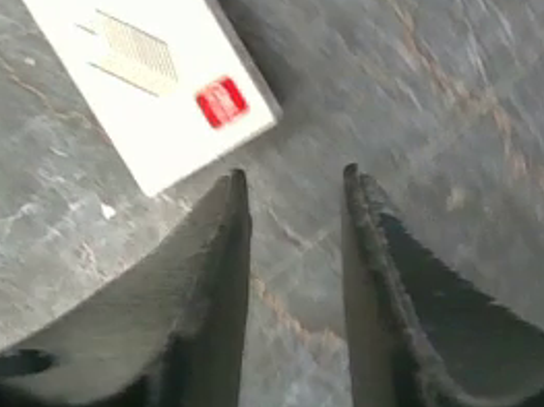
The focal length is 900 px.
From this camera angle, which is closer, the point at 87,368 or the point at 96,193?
the point at 87,368

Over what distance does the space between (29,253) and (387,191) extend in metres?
0.081

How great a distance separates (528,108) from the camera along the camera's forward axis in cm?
18.5

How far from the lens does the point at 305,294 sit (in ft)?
0.657

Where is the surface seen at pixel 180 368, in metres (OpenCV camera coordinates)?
(-0.007, 0.013, 0.076)

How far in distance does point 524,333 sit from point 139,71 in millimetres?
111

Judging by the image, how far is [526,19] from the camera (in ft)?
0.593

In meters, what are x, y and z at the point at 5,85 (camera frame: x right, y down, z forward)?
(-0.058, -0.026, 0.197)

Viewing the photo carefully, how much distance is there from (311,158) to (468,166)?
0.110 feet

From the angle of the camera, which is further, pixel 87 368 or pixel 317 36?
pixel 317 36

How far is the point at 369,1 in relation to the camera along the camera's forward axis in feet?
0.602

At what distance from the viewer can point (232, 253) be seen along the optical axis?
108mm

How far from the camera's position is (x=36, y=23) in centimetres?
19.3

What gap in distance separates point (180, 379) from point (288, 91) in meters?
0.123

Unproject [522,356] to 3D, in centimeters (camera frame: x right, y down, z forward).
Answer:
(2.1, 1.3, 7.7)

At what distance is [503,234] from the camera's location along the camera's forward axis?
19.2 cm

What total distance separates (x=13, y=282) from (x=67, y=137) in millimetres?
36

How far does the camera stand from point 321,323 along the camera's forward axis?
0.202 meters

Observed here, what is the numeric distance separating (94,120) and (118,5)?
0.032m

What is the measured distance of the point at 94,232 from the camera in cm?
20.3
